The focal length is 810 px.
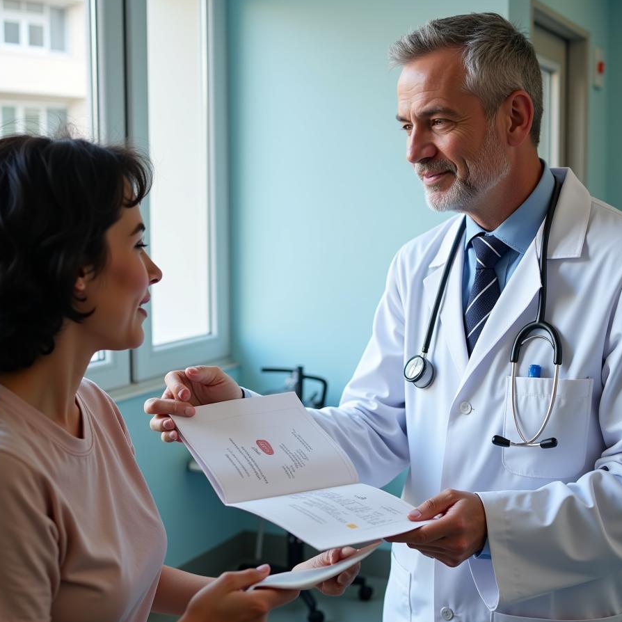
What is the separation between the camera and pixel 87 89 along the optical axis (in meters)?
2.72

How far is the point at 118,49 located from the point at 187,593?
6.68 feet

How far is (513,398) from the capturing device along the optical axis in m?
1.45

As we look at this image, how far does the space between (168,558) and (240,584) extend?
2153 mm

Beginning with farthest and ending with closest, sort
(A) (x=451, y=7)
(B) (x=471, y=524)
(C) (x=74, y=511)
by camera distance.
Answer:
(A) (x=451, y=7), (B) (x=471, y=524), (C) (x=74, y=511)

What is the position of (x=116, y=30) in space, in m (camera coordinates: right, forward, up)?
(-0.66, 2.76, 0.95)

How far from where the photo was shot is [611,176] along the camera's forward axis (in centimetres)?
443

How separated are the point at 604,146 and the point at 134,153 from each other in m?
3.75

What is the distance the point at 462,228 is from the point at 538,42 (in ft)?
6.73

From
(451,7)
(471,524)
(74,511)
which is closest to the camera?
(74,511)

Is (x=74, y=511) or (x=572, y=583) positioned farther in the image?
(x=572, y=583)

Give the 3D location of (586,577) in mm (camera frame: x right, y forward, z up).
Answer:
(460, 1354, -445)

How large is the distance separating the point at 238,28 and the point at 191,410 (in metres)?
2.39

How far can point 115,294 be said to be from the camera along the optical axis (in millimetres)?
1110

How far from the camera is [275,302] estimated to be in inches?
134

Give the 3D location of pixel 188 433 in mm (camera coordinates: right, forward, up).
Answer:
(-196, 1300, -196)

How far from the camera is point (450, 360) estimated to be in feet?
5.24

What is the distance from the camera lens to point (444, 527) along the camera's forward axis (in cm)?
124

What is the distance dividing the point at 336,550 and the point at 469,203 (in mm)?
729

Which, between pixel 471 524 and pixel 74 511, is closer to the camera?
pixel 74 511

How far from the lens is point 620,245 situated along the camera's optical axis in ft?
4.79

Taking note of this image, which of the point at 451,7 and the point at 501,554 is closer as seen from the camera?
the point at 501,554

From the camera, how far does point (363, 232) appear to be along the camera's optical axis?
318 centimetres
